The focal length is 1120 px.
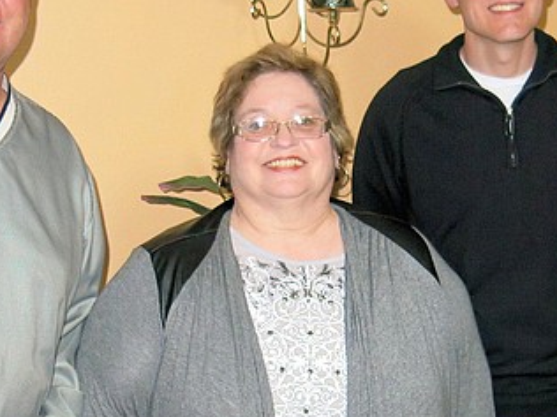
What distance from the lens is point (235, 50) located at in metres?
2.62

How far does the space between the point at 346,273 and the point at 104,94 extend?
968 millimetres

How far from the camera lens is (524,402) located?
2170 mm

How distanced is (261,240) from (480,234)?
535mm

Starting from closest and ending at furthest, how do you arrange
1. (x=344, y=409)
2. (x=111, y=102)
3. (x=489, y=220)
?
(x=344, y=409) → (x=489, y=220) → (x=111, y=102)

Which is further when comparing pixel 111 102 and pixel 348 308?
pixel 111 102

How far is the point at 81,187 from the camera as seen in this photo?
1.92 m

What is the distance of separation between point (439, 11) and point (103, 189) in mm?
930

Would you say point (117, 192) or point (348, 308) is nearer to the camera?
point (348, 308)

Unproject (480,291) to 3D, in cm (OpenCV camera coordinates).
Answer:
(39, 16, 216)

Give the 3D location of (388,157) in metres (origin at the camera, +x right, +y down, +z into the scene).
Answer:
(0.22, -0.10, 2.28)

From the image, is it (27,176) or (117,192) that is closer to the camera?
(27,176)

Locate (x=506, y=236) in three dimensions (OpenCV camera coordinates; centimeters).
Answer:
(44, 5, 213)

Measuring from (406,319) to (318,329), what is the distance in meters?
0.14

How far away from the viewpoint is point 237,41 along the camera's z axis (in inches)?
103

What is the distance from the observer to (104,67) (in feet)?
8.28

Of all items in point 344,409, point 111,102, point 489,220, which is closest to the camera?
point 344,409

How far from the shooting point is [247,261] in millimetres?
1781

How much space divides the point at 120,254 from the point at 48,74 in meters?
0.44

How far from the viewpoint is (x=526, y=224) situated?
2.13 m

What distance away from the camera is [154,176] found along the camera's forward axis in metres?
2.60

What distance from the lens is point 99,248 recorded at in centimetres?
193

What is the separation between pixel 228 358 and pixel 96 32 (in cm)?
106
